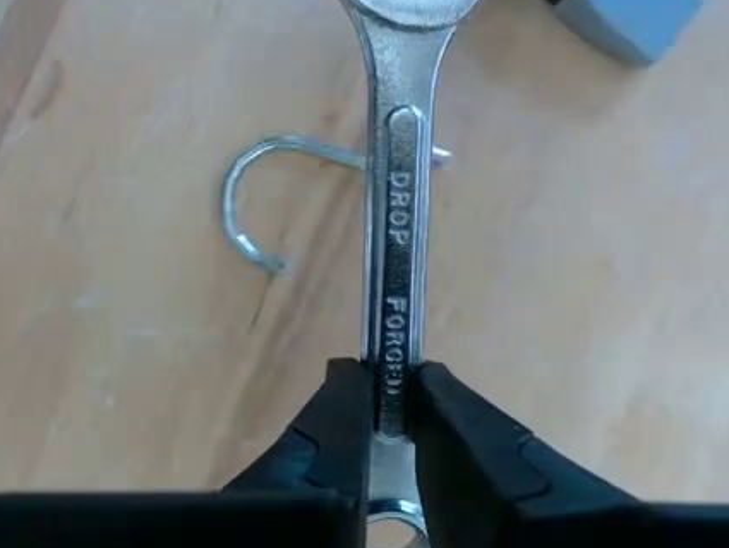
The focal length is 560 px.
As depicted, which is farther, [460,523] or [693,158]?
[693,158]

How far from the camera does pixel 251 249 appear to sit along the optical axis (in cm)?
16.8

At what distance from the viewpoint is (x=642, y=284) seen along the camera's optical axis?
0.666ft

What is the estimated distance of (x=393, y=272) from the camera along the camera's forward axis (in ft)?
0.321

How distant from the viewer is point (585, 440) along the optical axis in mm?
196

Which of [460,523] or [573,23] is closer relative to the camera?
[460,523]

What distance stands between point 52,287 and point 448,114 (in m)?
0.135

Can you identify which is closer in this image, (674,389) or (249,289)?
(249,289)

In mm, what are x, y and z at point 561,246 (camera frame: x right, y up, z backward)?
(67, 9, -196)

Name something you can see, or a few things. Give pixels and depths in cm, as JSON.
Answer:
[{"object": "silver wrench", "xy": [391, 236], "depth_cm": 9.7}]

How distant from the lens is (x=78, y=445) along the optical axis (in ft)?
0.510

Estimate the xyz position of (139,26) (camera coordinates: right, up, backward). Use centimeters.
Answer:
(-6.7, 7.4, -16.3)

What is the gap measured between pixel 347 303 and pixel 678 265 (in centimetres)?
12.2

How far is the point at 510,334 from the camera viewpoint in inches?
7.49

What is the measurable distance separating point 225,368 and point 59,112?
0.295ft

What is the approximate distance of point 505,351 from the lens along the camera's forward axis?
19.0 cm

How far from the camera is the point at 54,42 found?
15.7cm

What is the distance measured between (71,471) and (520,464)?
14.1 centimetres
